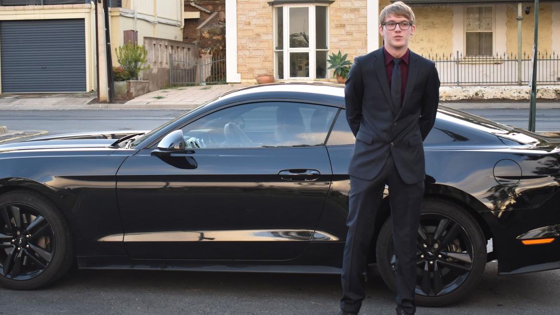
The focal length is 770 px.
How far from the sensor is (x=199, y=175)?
16.1 feet

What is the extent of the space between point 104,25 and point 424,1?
1073 cm

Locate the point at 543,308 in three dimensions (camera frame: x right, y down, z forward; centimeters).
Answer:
(165, 95, 479)

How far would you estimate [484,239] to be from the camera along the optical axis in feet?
15.4

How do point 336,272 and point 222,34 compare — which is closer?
point 336,272

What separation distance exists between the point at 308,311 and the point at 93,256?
146 centimetres

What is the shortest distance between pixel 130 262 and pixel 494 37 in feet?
78.8

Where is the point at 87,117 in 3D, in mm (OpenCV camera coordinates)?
(-5217, -1088, 20784)

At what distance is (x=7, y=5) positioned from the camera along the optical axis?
29.5 metres

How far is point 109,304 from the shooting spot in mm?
4906

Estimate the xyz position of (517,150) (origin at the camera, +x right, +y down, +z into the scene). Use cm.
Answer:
(148, -4, 476)

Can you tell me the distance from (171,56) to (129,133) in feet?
84.0

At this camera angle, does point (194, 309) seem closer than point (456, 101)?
Yes

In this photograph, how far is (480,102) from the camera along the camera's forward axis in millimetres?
24646

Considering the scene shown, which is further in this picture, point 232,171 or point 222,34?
point 222,34

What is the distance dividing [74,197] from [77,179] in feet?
0.38

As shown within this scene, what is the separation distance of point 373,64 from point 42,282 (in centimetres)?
267

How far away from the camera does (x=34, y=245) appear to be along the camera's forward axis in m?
5.08

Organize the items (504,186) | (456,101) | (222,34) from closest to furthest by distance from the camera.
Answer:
(504,186) < (456,101) < (222,34)

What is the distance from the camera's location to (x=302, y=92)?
5.09m

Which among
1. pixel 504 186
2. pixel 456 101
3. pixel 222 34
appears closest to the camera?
pixel 504 186

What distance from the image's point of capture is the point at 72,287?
524 cm

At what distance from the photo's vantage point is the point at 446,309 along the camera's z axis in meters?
4.74
